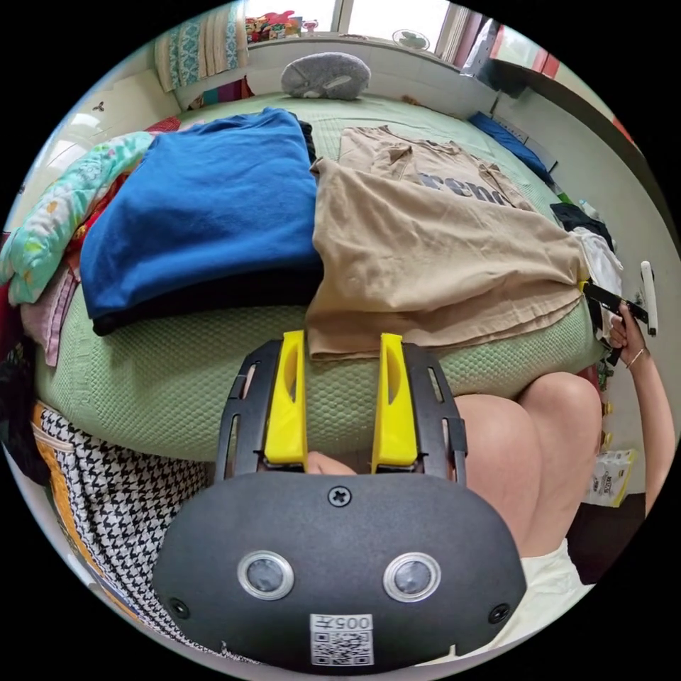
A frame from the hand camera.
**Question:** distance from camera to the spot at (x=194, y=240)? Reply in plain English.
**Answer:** The range from the camera to the spot at (x=194, y=240) is 12.8 cm.

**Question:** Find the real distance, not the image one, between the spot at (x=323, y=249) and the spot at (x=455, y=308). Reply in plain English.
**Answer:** The segment joining the spot at (x=323, y=249) and the spot at (x=455, y=308) has a length of 15.7 cm.

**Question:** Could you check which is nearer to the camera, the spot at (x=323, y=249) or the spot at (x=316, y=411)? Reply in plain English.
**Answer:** Of the spot at (x=316, y=411) and the spot at (x=323, y=249), the one nearer the lens is the spot at (x=323, y=249).

